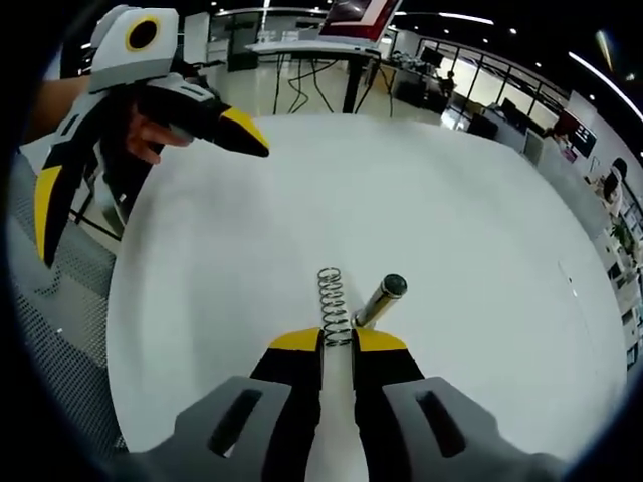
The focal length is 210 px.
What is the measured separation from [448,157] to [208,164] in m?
0.396

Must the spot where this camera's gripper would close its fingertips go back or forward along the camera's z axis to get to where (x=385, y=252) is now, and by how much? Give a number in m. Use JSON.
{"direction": "forward", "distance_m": 0.046}

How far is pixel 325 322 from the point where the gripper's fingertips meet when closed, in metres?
0.011

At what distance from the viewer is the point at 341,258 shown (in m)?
0.162

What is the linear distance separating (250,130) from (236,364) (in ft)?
0.506

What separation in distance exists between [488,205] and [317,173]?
25.5cm

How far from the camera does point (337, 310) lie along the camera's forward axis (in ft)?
0.434

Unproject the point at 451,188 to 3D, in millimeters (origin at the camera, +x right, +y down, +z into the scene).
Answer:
(170, -70, 260)

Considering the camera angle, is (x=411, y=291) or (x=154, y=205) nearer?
(x=411, y=291)

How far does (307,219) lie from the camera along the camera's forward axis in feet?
0.602

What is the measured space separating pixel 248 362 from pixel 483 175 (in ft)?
1.496

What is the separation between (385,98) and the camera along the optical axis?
3508 millimetres

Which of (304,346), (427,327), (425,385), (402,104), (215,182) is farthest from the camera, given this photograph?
(402,104)

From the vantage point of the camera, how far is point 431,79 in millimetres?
3284

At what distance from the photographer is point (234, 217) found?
0.174 metres

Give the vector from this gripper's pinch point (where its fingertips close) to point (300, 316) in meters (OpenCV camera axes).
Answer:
(-0.023, -0.011, 0.003)

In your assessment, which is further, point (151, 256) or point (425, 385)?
point (151, 256)

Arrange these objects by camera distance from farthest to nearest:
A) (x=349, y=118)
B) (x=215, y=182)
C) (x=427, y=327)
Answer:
(x=349, y=118) > (x=215, y=182) > (x=427, y=327)

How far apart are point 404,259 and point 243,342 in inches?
5.37

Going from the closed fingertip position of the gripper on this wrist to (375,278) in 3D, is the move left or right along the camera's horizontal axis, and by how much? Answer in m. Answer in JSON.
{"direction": "right", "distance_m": 0.029}

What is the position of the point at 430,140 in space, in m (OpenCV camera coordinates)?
(0.208, -0.205, 0.377)

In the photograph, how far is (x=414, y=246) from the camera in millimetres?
180

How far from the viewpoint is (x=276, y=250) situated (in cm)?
15.9

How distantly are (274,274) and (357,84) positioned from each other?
68.4 cm

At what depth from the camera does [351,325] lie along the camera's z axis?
0.126 metres

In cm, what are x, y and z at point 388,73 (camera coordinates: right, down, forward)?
(121.5, -346.9, 339.0)

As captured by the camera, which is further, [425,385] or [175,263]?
[175,263]
